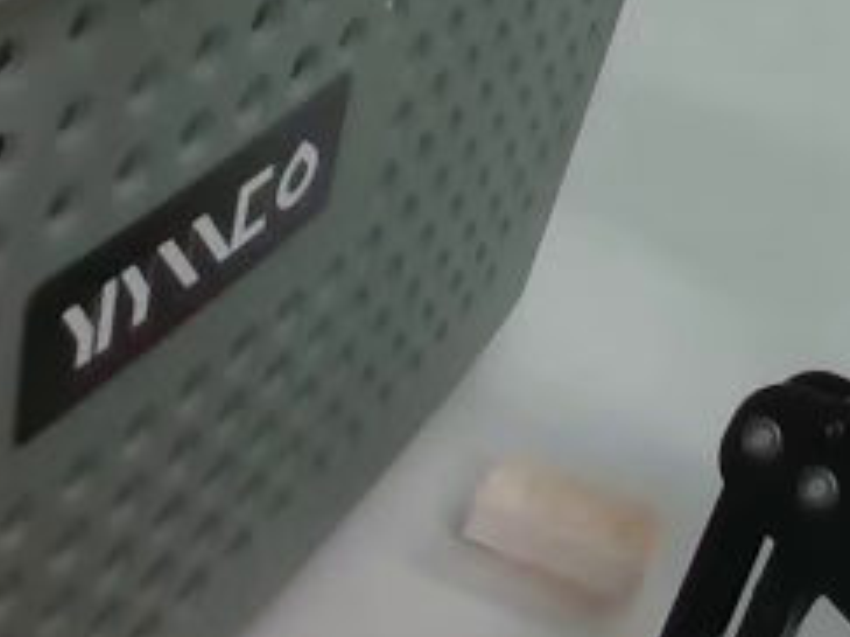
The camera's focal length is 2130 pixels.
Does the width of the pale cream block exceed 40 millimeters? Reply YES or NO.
NO
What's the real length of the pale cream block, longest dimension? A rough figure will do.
~31 millimeters
